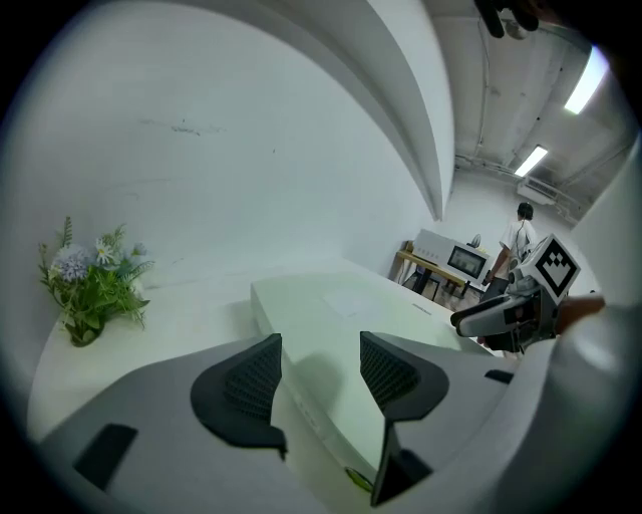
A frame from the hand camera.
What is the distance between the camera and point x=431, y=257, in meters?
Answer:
1.107 m.
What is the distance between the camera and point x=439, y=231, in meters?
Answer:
3.643 m.
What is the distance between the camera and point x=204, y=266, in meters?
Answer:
0.268 m.
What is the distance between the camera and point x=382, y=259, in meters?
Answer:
1.045 m.
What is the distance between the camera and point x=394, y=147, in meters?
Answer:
0.622 m.
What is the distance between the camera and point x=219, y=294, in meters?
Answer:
0.252 m.
